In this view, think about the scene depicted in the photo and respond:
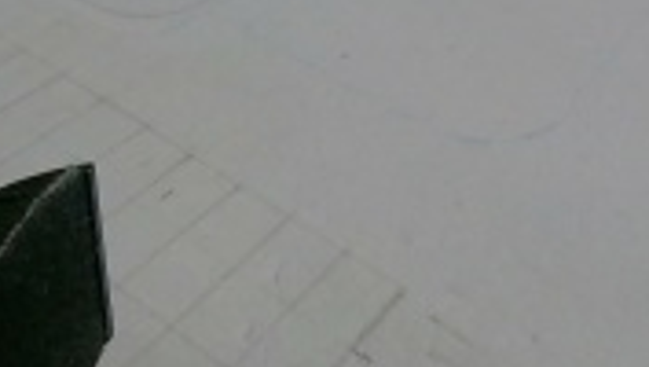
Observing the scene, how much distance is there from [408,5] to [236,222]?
127mm

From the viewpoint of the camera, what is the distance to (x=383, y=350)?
0.657 feet

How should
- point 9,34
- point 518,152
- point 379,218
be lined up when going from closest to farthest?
point 379,218 < point 518,152 < point 9,34

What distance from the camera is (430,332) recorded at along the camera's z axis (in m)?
0.205

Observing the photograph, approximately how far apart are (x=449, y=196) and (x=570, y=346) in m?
0.057

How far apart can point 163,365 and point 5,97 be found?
0.114m

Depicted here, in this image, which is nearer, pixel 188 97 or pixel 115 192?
pixel 115 192

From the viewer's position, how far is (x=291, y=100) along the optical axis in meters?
0.264

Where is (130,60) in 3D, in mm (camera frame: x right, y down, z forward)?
(-66, -42, 273)

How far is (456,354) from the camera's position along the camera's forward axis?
0.658 feet

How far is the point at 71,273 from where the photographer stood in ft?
0.303

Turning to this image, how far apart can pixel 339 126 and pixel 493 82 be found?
6.1 cm

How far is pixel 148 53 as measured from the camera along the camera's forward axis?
276 millimetres

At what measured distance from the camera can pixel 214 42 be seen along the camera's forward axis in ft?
0.930

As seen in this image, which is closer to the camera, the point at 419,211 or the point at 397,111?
the point at 419,211

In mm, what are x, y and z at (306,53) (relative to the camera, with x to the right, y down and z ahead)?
(-6, -46, 282)

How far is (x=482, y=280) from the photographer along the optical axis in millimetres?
218

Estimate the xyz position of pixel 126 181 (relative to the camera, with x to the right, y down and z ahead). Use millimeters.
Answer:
(-58, -1, 234)

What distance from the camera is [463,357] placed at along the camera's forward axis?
200mm

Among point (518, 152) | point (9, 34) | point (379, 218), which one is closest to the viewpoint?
point (379, 218)

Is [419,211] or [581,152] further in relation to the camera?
[581,152]

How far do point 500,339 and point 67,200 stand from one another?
140 mm
